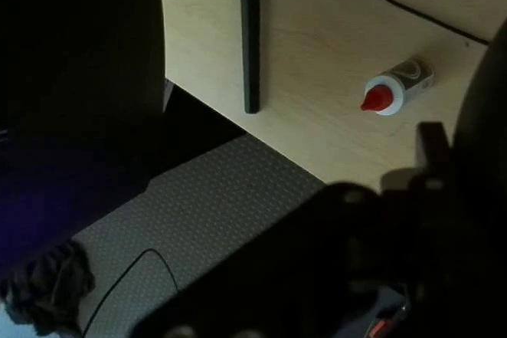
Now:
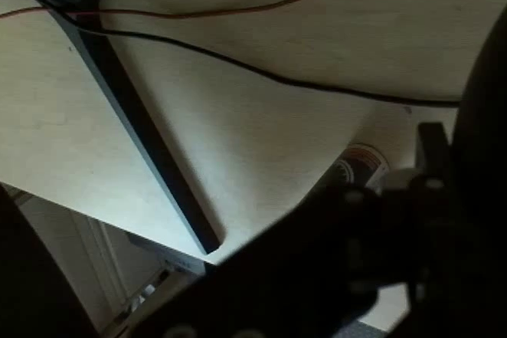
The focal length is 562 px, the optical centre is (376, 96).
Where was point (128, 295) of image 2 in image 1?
hidden
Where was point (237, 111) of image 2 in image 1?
[338, 10]
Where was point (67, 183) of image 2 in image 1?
hidden
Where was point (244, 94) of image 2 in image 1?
[351, 0]
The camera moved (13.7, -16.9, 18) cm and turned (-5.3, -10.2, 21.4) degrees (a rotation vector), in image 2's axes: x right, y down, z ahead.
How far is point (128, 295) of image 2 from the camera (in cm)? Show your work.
Same point in image 1: hidden, so can't triangulate
Depth ≈ 210.0 cm
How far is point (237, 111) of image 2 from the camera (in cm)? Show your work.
Same point in image 1: (338, 10)
Lens distortion: small
Corrected for the turn = (338, 10) rotated by (5.3, 10.2, -21.4) degrees = (397, -41)
Parallax in x = 397 - 237 = 160 px
Pixels from centre = 397 - 376 = 21 px
Depth = (focal length * move right - pixels from centre * move ahead) / parallax = (562 * 13.7 - 21 * 18) / 160 = (7699.4 - 378) / 160 = 7321.4 / 160 = 45.8 cm
